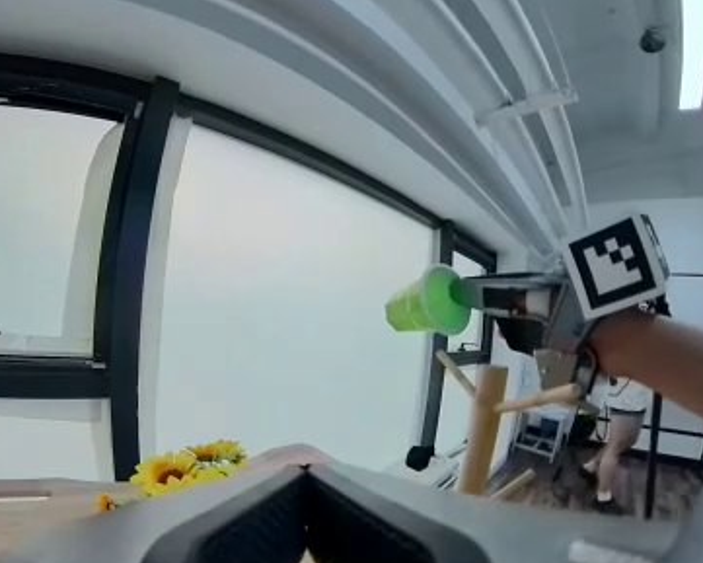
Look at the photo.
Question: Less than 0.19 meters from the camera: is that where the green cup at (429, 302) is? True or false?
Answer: false

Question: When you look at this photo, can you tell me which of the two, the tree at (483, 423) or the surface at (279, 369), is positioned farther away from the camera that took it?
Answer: the surface at (279, 369)

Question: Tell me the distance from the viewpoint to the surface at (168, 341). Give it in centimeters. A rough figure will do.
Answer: roughly 78 centimeters

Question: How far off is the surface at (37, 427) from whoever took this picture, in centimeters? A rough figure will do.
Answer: roughly 45 centimeters

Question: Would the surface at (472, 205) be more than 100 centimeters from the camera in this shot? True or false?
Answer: true

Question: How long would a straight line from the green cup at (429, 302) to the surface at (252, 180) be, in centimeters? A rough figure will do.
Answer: roughly 92 centimeters

